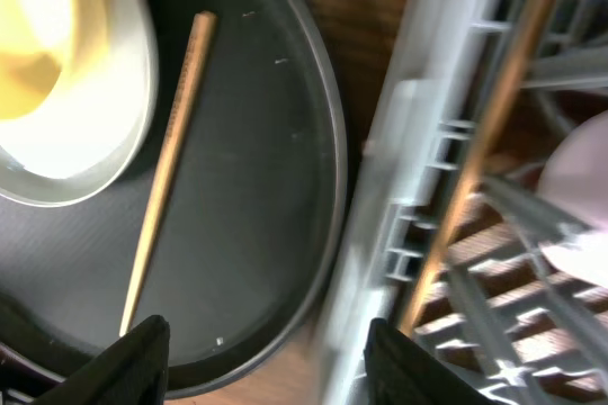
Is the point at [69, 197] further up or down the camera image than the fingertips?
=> In the camera image, the point at [69, 197] appears further up.
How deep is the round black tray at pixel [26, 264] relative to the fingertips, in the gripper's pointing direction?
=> Moving straight along its axis, the tool tip reaches the level of the round black tray at pixel [26, 264] after 0.181 m.
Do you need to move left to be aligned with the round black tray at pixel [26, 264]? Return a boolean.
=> True
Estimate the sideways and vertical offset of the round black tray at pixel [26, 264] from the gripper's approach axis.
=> The sideways and vertical offset from the gripper's axis to the round black tray at pixel [26, 264] is 0.201 m to the left and 0.104 m down.
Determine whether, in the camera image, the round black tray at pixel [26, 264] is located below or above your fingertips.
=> In the camera image, the round black tray at pixel [26, 264] is above the fingertips.
